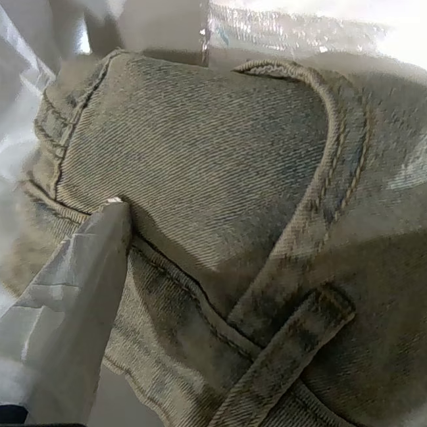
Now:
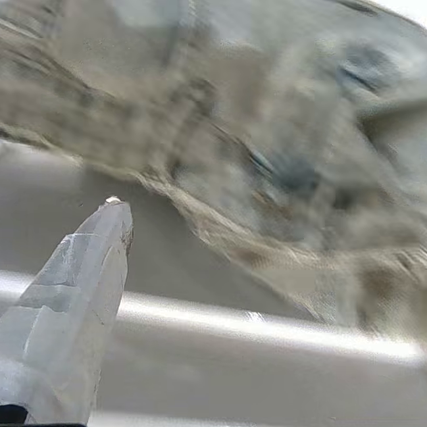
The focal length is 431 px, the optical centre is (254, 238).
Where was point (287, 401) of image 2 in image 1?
out of view
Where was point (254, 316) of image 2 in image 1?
out of view
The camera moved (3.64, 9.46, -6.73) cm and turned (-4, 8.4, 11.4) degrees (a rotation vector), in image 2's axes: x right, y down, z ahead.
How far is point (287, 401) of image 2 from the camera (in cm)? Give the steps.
Same point in image 1: out of view, so can't triangulate
Depth ~ 21.8 cm
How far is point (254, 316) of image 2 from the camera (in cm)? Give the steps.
Same point in image 1: out of view, so can't triangulate
Depth ~ 23.8 cm
